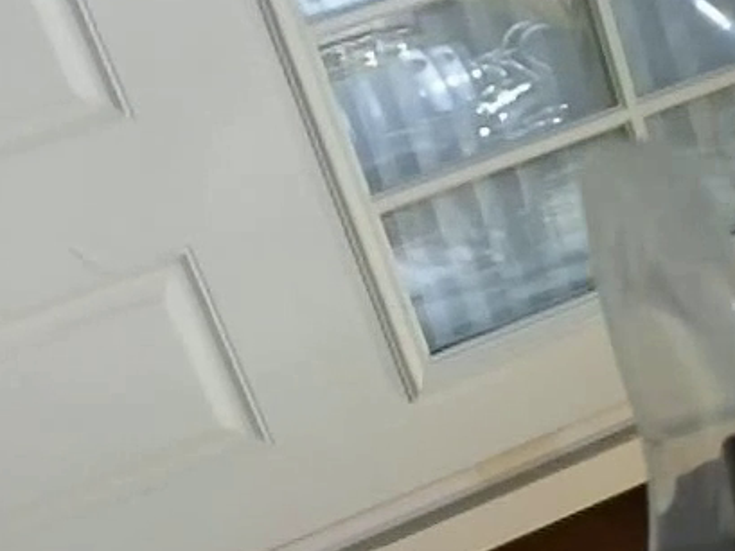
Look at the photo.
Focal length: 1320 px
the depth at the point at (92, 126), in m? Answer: 1.305 m.
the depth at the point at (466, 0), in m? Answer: 1.360 m.
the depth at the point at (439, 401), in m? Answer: 1.460 m.
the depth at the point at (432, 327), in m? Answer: 1.453 m.
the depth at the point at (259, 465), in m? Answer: 1.442 m.
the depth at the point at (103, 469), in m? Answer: 1.409 m.
